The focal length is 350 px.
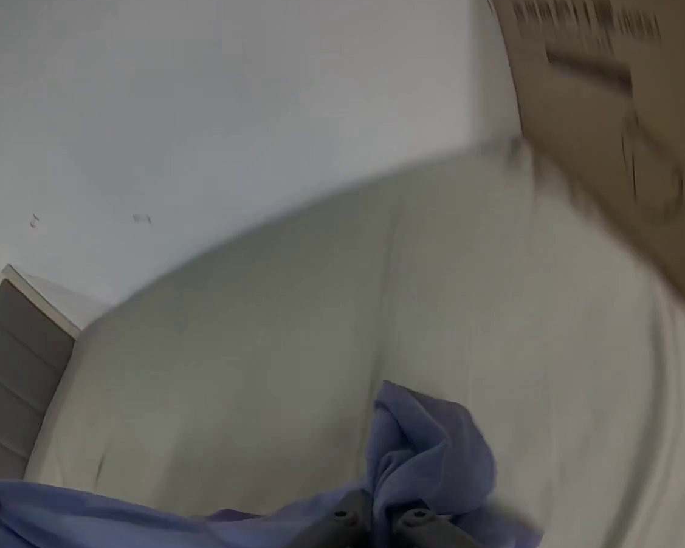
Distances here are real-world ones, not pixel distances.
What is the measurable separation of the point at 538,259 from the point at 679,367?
0.682ft

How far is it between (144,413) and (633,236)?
2.477 ft

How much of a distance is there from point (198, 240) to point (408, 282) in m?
0.635

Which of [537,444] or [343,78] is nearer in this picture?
[537,444]

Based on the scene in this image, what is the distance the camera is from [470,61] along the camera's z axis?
605mm

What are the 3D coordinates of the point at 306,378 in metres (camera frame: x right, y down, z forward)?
(-0.043, 0.118, 0.382)

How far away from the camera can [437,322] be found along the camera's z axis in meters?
0.366

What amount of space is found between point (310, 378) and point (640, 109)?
1.599 feet

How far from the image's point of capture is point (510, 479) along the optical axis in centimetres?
21.3

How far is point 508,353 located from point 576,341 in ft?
0.232

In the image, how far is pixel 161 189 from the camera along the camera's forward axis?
77.0 centimetres

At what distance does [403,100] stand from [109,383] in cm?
83.2

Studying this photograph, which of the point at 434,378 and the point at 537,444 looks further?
the point at 434,378

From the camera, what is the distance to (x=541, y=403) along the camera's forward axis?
24.9 cm

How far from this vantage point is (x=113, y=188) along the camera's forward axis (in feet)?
2.470

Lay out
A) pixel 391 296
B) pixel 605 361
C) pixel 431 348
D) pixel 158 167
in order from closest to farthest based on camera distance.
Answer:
pixel 605 361 < pixel 431 348 < pixel 391 296 < pixel 158 167

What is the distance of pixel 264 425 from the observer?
14.00 inches

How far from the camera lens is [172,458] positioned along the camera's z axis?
14.81 inches

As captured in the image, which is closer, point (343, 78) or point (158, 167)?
point (343, 78)

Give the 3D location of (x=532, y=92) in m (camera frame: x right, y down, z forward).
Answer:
(0.334, -0.361, 0.538)

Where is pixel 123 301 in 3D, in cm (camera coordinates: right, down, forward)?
(-64.0, 4.7, 89.3)

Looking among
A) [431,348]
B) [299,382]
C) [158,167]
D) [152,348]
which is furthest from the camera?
[158,167]

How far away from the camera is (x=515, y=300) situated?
1.128 ft
